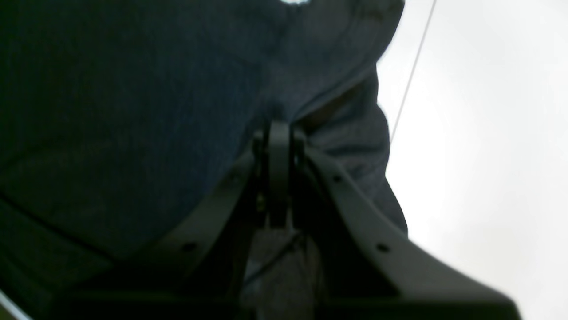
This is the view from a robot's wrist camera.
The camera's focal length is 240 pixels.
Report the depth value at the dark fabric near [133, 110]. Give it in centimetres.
~22.1 cm
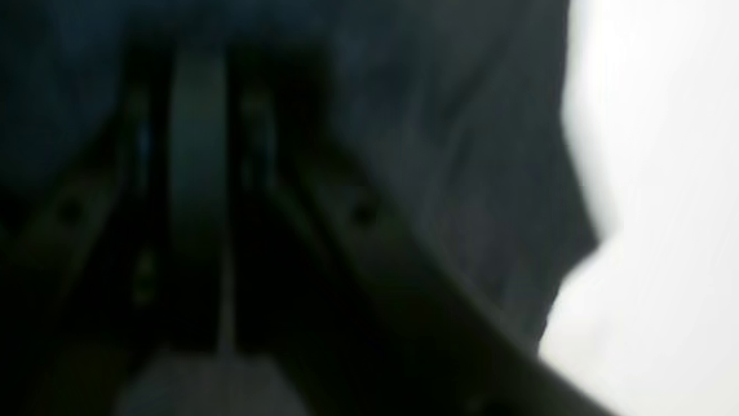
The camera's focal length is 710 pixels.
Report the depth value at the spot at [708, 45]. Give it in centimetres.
~16.3 cm
